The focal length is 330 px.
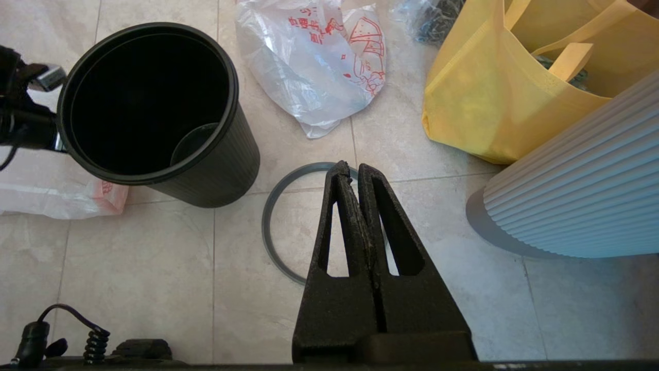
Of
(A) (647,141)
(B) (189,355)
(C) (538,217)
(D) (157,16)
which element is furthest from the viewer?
(D) (157,16)

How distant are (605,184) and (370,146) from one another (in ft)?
1.35

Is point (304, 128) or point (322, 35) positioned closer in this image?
point (322, 35)

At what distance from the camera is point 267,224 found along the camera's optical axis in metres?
0.65

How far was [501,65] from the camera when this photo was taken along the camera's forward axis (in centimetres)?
46.1

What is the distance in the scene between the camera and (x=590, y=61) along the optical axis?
0.46 metres

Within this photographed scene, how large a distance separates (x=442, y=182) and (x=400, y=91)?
21.9cm

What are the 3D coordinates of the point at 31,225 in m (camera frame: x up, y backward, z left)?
(-0.080, -0.650, 0.604)

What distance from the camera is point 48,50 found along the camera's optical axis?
740mm

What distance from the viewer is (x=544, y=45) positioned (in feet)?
1.58

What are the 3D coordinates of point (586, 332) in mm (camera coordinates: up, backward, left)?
(-277, -607, -485)

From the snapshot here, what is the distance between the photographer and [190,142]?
69.0cm

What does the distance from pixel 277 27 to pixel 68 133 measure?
36.6cm

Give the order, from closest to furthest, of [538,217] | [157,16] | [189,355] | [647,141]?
[647,141] < [538,217] < [189,355] < [157,16]

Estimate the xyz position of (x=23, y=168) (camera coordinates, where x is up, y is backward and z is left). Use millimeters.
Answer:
(34, -627, 597)

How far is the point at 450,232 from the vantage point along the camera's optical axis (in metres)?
0.64

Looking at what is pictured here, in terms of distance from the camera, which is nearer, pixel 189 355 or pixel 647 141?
pixel 647 141

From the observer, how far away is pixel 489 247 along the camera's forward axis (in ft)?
2.09

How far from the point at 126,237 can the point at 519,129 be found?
2.403 ft

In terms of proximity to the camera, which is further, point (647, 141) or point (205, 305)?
point (205, 305)

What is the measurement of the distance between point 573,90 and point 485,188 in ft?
0.72

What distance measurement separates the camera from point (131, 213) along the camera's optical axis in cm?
65.5

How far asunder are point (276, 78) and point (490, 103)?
1.253 feet
